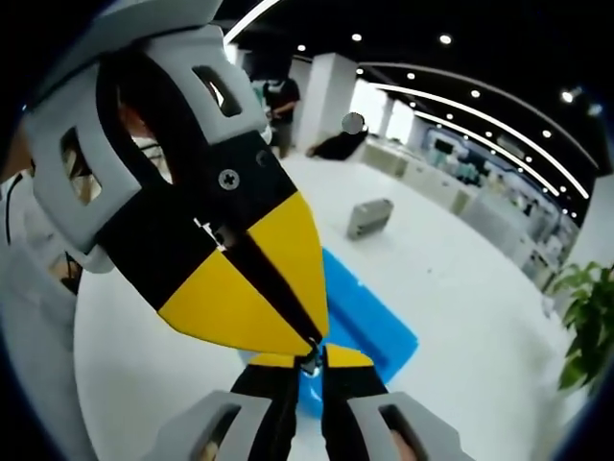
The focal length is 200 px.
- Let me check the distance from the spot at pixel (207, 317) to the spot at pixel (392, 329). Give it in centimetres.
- 20.0 cm
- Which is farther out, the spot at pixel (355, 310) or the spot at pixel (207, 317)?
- the spot at pixel (355, 310)
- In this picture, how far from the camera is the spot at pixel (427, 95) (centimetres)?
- 315.7 cm
